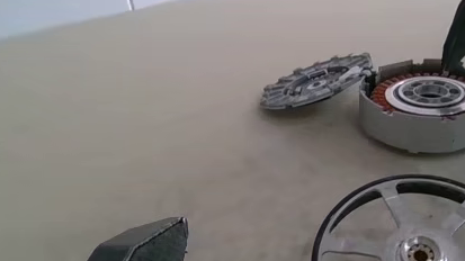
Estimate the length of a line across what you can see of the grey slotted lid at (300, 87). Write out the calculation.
Physical span ≈ 9.1 cm
Edge pixels: (260, 101), (372, 64)
Apparent span = √((372 − 260)² + (101 − 64)²) = 118 px
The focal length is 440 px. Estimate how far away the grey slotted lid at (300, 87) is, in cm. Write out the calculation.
Distance = focal length × physical span ÷ apparent span = 440 × 9.1 ÷ 118 = 33.9 cm
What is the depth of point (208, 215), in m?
0.25
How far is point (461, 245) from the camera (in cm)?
19.2
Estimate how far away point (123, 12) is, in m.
0.64
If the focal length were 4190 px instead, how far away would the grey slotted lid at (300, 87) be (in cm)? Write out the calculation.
Distance = focal length × physical span ÷ apparent span = 4190 × 9.1 ÷ 118 = 323.1 cm
